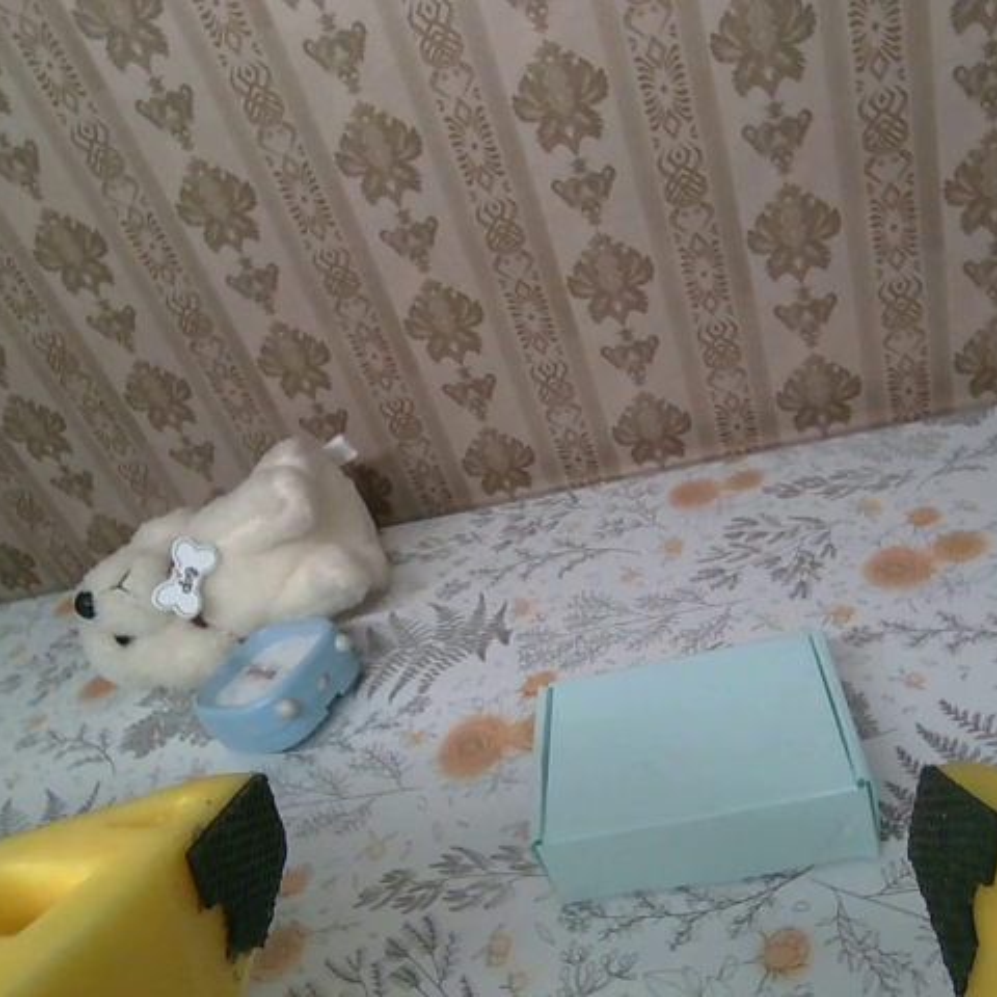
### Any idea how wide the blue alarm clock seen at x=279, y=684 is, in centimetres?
About 9.8 cm, judging by the image.

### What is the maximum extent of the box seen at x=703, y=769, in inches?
About 6.0 in.

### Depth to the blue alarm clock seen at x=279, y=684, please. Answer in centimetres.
50.1 cm, roughly.

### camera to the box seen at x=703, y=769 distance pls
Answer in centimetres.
Estimated at 37.0 cm.

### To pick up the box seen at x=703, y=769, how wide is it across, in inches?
I'd say 4.2 in.

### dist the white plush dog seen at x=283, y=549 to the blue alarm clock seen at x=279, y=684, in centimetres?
Approximately 11.8 cm.

